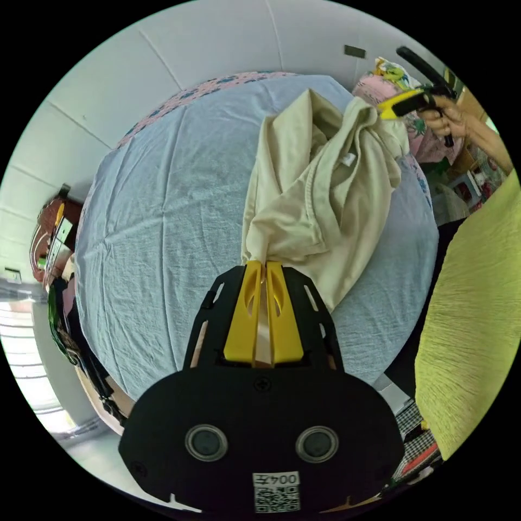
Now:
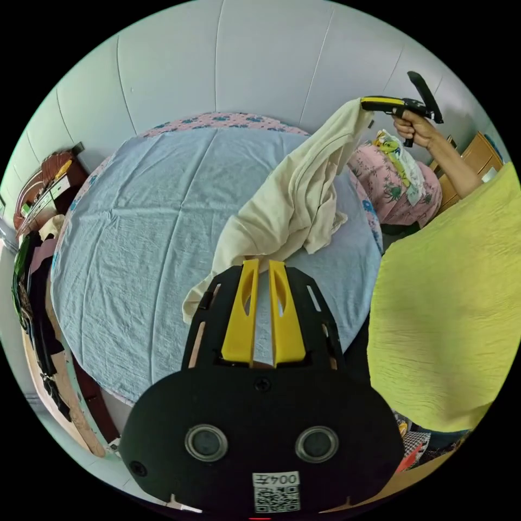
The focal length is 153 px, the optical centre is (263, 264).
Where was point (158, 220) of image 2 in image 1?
[146, 236]
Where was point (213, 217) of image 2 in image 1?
[201, 212]
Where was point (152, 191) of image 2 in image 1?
[134, 204]
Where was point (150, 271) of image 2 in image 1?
[153, 298]
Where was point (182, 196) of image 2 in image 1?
[162, 197]
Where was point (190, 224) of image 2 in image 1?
[177, 231]
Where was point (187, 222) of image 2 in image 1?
[174, 229]
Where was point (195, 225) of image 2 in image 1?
[183, 230]
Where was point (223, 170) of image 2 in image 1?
[201, 146]
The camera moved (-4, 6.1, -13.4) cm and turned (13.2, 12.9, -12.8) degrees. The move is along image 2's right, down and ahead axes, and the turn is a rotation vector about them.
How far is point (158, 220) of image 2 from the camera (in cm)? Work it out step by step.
Match in image 1: (146, 236)
Lens distortion: too large to triangulate
Estimated depth ≈ 42.3 cm
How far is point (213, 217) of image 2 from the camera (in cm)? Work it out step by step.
Match in image 1: (201, 212)
Lens distortion: too large to triangulate
Estimated depth ≈ 44.8 cm
